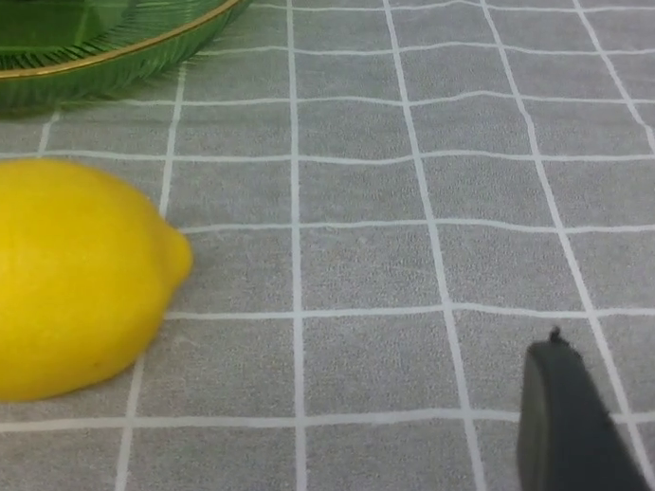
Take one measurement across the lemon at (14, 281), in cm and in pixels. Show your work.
Actual size: about 6.4 cm
Endpoints: (14, 160), (14, 400)
Size in the image = 400 - 160 = 240 px
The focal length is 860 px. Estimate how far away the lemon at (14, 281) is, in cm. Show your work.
Distance from the camera = focal length * actual size / size in the image = 860 * 6.4 / 240 = 22.9 cm
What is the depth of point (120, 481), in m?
0.227
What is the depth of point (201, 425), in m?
0.240
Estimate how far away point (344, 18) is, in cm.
40.5
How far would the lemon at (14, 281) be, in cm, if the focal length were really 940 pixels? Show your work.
Distance from the camera = focal length * actual size / size in the image = 940 * 6.4 / 240 = 25.1 cm
